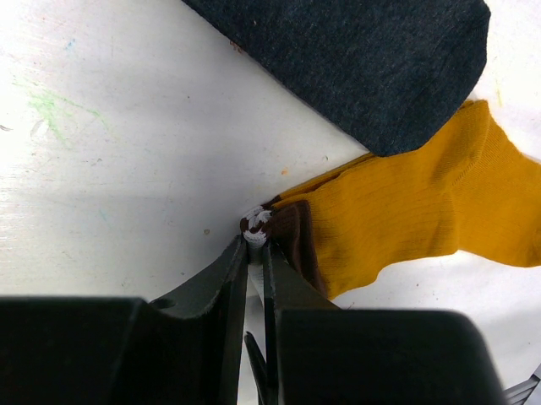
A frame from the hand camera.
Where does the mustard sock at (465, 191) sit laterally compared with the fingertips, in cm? Right: 13.0 cm
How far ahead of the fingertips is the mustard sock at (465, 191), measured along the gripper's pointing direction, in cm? 6.0 cm
